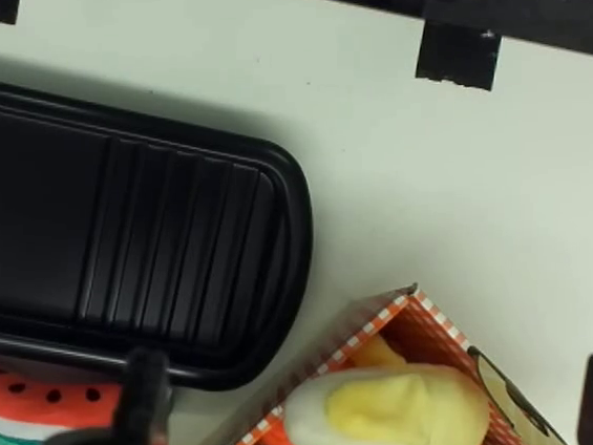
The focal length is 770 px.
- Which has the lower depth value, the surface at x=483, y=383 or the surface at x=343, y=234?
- The surface at x=483, y=383.
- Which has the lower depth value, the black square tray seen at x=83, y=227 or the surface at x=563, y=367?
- The black square tray seen at x=83, y=227.
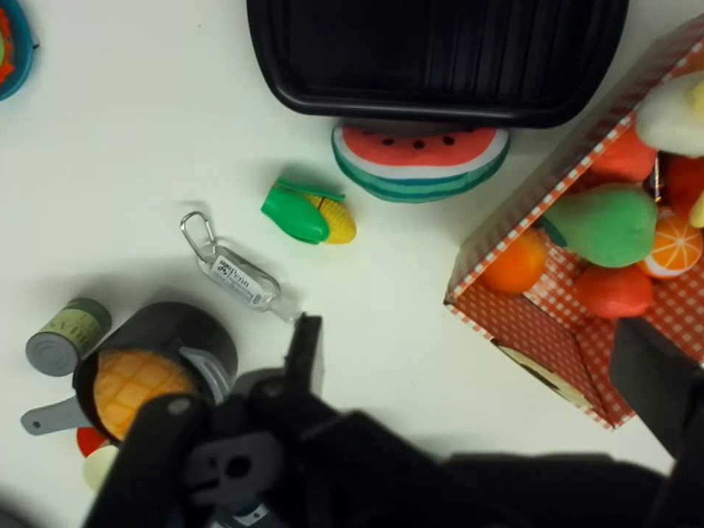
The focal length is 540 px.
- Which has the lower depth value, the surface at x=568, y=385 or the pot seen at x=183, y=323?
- The surface at x=568, y=385.
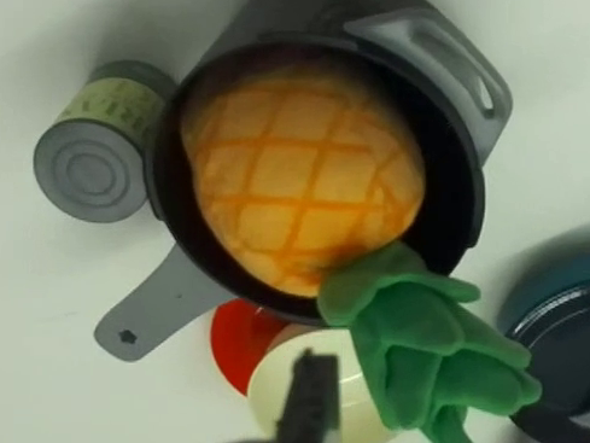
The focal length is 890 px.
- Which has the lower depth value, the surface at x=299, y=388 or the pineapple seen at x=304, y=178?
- The surface at x=299, y=388.
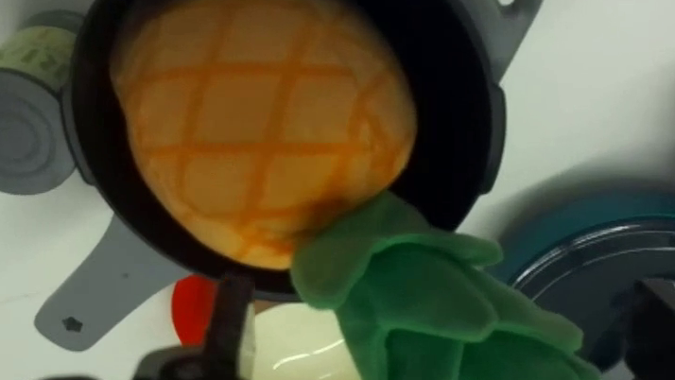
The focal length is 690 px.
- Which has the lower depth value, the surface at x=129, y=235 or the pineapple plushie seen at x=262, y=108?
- The pineapple plushie seen at x=262, y=108.
